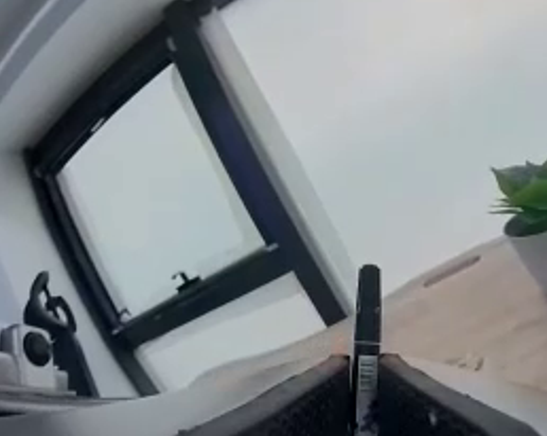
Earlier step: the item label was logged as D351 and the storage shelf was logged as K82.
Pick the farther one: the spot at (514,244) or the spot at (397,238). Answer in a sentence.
The spot at (397,238) sits farther back.
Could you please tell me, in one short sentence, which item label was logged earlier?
The item label logged earlier was D351.
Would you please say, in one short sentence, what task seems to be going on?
The gripper seems to be holding a dark pen, perhaps to move it somewhere.
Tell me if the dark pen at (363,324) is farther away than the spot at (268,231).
no
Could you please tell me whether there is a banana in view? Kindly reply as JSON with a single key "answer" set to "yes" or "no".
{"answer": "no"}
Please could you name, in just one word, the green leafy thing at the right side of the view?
Plant
